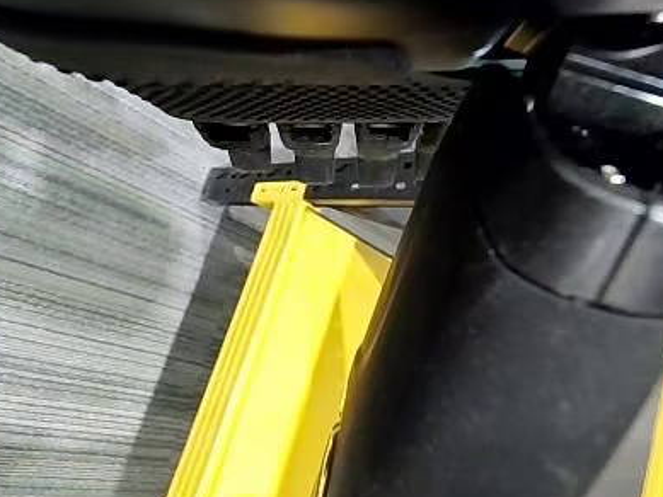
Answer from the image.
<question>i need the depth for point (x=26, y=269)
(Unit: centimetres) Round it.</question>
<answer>approx. 56 centimetres</answer>
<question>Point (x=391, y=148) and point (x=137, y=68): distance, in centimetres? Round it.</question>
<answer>approx. 10 centimetres</answer>
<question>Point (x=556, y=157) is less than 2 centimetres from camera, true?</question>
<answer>no</answer>
